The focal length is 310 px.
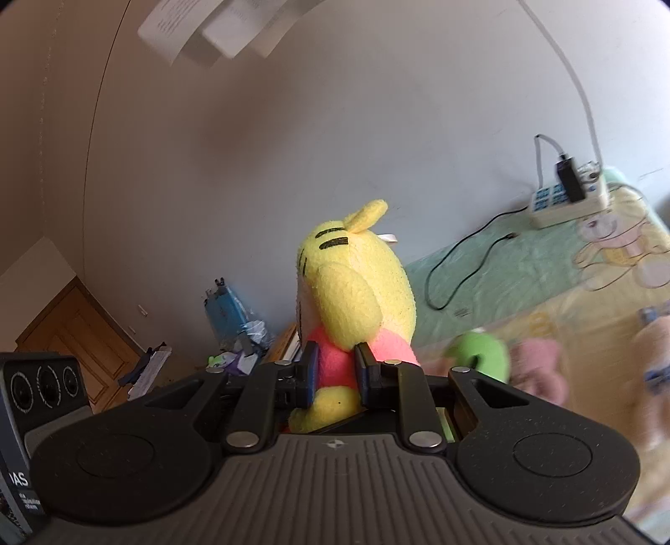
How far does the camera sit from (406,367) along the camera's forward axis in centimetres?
9.3

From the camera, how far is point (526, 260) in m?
0.438

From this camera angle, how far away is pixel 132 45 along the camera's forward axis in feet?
2.068

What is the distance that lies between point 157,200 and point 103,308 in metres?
1.873

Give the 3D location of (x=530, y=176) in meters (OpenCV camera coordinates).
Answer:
(0.407, -0.201, 0.543)

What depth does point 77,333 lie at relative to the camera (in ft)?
6.446

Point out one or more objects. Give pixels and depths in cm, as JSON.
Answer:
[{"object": "pale green bear-print blanket", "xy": [524, 268], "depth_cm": 43.0}, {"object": "green plush", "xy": [482, 356], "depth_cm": 25.4}, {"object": "power strip", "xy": [565, 201], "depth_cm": 41.6}, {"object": "pink plush", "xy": [540, 365], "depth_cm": 24.4}]

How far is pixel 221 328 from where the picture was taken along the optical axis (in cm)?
120.3

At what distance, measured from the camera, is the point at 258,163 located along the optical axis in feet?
2.554

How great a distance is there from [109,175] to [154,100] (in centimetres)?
53.6

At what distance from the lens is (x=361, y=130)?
63.2cm

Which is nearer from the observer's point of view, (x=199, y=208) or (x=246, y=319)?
(x=199, y=208)

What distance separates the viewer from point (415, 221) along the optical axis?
71.7 cm

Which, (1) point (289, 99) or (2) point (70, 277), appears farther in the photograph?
(2) point (70, 277)

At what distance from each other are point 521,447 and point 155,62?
1.077 meters

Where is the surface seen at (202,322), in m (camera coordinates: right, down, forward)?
(-0.652, 0.243, 1.403)

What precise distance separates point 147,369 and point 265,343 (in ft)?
2.615

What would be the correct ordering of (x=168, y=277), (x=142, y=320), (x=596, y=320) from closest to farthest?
(x=596, y=320)
(x=168, y=277)
(x=142, y=320)
